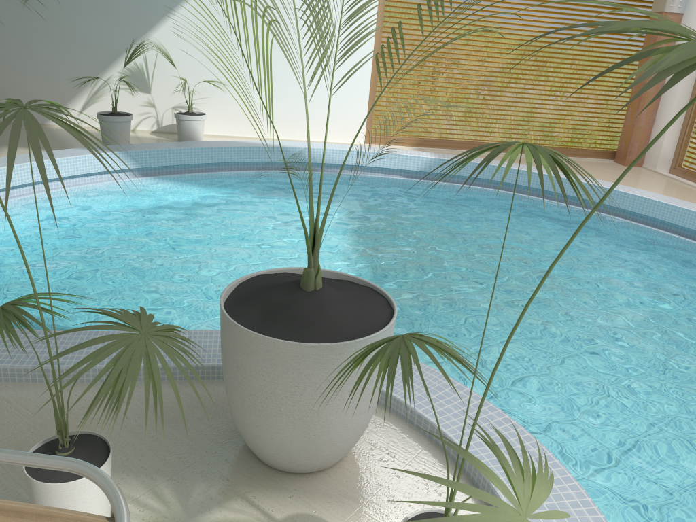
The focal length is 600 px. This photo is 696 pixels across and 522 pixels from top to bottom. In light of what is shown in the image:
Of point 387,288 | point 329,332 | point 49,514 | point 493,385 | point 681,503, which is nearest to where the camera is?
point 49,514

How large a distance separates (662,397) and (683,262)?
9.57 ft

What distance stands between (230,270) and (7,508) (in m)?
3.59

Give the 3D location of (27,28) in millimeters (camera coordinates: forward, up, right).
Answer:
(7726, 2975, -4108)

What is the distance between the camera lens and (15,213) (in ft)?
18.2

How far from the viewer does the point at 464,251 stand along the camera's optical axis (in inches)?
224

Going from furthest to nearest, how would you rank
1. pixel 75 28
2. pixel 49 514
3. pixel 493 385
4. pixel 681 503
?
pixel 75 28 → pixel 493 385 → pixel 681 503 → pixel 49 514

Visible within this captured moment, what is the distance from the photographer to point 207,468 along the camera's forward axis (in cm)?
230

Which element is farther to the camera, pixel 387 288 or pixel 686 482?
pixel 387 288

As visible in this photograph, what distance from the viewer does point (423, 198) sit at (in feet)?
24.2

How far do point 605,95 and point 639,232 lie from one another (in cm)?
371

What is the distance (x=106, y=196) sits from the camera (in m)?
6.29

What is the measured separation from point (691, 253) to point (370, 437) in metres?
5.11

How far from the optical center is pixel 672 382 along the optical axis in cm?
374

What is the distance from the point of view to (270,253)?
204 inches

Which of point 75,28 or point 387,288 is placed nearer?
point 387,288

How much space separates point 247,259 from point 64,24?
16.3 feet

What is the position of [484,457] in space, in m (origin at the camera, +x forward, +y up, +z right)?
(2.38, -0.78, 0.54)

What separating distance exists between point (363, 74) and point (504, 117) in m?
7.78

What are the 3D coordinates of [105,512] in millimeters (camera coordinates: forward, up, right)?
(1890, -788, -760)

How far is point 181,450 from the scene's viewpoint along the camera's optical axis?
2380 millimetres

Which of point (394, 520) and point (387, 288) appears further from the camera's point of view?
point (387, 288)

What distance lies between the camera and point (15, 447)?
2.32 metres
